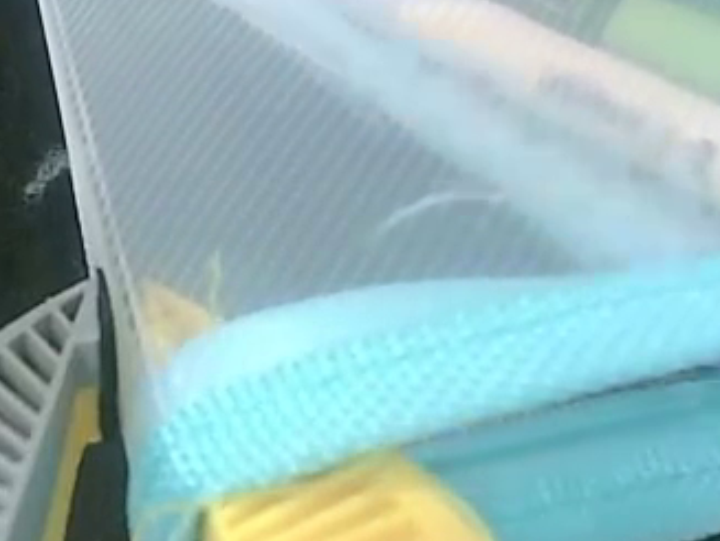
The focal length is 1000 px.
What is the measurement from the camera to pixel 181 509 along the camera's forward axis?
95mm

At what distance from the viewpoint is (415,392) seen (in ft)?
0.333

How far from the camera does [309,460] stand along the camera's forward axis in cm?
9.7

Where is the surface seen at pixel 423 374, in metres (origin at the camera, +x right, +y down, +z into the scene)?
(0.006, 0.010, 0.102)

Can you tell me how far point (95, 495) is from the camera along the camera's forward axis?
0.904ft

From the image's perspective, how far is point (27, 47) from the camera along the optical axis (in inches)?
9.72

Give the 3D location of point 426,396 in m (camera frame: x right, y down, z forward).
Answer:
(0.006, 0.012, 0.102)

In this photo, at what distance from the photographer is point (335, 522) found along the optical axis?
0.307 feet

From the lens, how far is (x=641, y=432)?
13.4cm

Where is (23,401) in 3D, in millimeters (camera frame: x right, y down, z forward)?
(-37, 15, 108)

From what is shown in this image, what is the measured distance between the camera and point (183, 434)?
94mm

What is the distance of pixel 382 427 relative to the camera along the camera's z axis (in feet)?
0.328
